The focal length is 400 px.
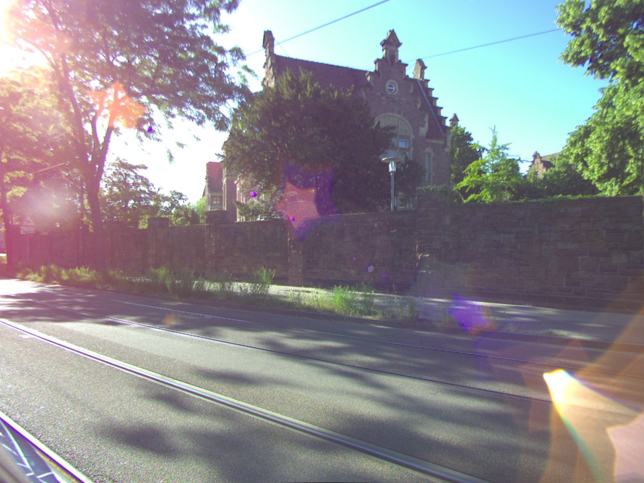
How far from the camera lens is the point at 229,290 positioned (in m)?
10.7

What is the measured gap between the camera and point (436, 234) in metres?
10.2

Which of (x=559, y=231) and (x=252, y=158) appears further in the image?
(x=252, y=158)

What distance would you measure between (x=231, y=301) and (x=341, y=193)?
9.94 meters

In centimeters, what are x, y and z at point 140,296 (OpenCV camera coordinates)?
(-571, 168, 1277)

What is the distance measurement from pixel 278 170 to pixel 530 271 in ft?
41.0

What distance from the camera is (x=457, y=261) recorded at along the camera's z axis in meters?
10.00

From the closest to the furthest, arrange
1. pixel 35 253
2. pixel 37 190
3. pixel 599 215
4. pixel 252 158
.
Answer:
pixel 599 215 < pixel 252 158 < pixel 35 253 < pixel 37 190

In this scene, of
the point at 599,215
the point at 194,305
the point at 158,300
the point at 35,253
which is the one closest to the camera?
the point at 599,215

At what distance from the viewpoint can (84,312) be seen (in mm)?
10081

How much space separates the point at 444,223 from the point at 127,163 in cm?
4476

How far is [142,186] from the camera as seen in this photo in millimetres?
47084

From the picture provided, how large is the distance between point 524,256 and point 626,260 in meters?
1.86

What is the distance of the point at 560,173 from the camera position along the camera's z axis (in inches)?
2621

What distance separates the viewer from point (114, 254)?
73.0 ft

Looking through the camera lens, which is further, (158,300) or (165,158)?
(165,158)

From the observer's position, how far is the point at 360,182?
60.7 ft

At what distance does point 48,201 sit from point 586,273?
44054 millimetres

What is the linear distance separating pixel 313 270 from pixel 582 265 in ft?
24.5

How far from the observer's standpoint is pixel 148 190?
1879 inches

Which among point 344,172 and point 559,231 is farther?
point 344,172

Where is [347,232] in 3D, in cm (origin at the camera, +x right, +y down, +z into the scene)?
(79, -26, 1218)

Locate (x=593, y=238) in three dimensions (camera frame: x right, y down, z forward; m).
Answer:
(5.60, -0.06, 8.15)
